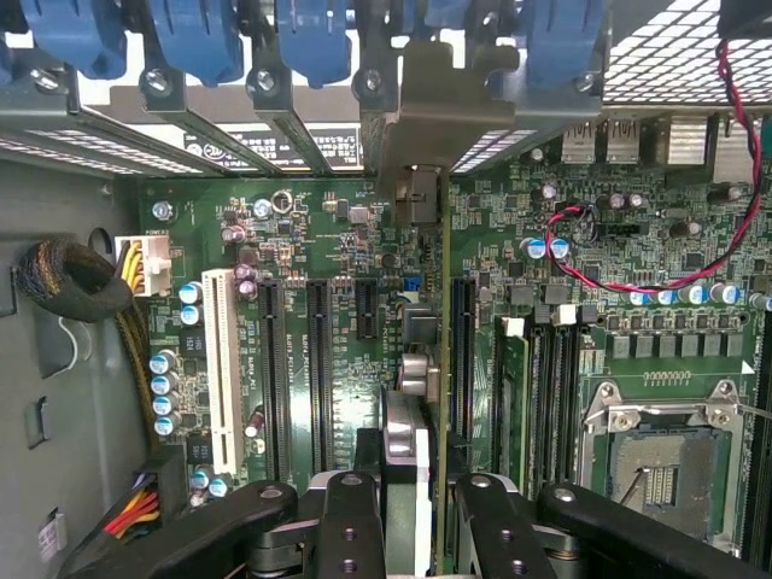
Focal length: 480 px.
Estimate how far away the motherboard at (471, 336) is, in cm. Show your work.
True span ≈ 27.8 cm
Edge pixels: (143, 302), (760, 366)
Apparent span = √((760 − 143)² + (366 − 302)²) = 620 px
Depth = focal length × true span / apparent span = 480 × 27.8 / 620 = 21.5 cm
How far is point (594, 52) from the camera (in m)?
0.091
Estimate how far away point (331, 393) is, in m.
0.209
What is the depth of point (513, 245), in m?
0.205
